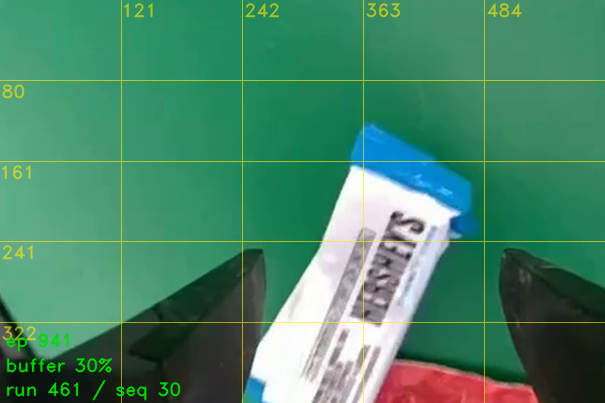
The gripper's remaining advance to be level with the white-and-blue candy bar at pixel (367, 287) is 1.2 centimeters.
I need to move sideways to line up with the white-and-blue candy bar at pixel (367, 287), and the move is 0.4 centimeters left.
